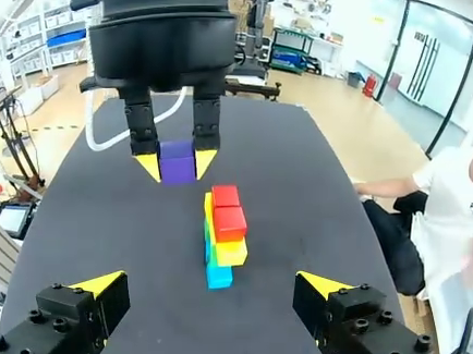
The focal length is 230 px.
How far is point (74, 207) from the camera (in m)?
0.37
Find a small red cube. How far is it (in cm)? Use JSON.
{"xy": [228, 219], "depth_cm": 24.4}
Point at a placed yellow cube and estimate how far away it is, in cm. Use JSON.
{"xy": [230, 254], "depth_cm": 25.4}
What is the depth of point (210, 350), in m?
0.24
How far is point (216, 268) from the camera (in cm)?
28.5
